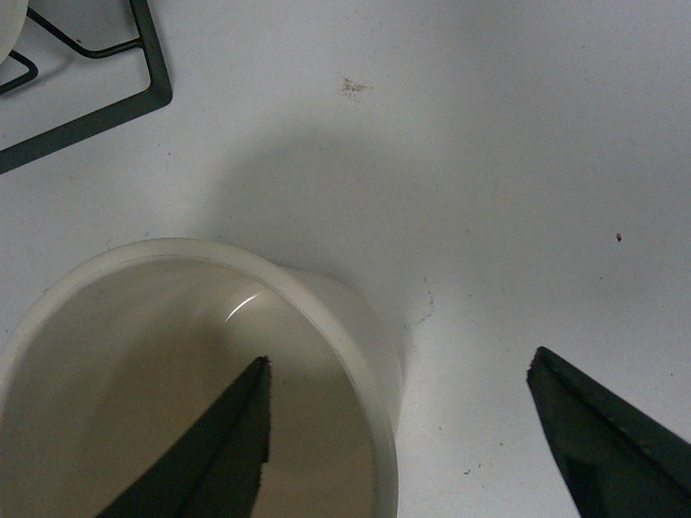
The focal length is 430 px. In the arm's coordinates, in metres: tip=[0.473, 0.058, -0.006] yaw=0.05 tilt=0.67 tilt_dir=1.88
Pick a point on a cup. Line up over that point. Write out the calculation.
Cup: pixel (334, 325)
Going straight down, the gripper lands at: (379, 360)
Offset right in the image ~ -0.007 m
Offset up in the image ~ 0.008 m
Image right, in the arm's axes = (cos(yaw), sin(yaw)) = (cos(0.05), sin(0.05)) = (0.999, 0.050)
Image up, in the arm's axes = (-sin(yaw), cos(yaw)) = (-0.050, 0.999)
Move = offset right * image right + offset up * image up = -0.007 * (0.999, 0.050) + 0.008 * (-0.050, 0.999) = (-0.007, 0.008) m
Target = tip + move = (0.473, 0.058) + (-0.007, 0.008) = (0.466, 0.066) m
Length of the move = sqrt((-0.007)**2 + 0.008**2) = 0.011 m
Lined up before moving (within 0.02 m)? 0.011 < 0.02, so yes
